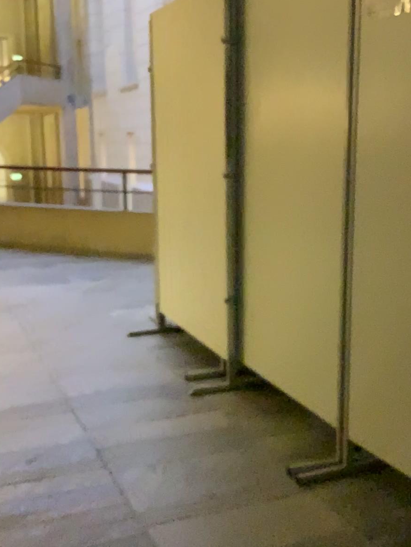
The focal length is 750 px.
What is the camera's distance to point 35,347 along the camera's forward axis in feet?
14.5

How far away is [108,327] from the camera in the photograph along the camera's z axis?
4.87 meters

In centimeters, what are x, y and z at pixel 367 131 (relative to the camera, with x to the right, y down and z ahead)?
(53, -47, 245)

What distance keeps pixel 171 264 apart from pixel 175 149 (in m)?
0.69

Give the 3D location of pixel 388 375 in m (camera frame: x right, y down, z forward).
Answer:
(0.60, 0.34, 2.44)

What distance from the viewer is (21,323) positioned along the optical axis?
16.3ft

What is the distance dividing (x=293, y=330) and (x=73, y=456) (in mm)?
1003

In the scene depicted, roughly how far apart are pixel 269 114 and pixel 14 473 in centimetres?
174

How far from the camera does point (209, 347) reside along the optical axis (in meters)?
3.94

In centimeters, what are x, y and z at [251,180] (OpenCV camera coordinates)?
(21, -42, 337)

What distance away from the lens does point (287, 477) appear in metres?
2.68

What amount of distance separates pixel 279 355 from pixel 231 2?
5.27 feet

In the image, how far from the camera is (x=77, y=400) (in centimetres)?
354

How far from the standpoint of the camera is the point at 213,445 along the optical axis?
2983 millimetres

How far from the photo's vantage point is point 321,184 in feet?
9.14

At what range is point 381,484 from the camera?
8.52ft

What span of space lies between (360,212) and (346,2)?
0.70 m
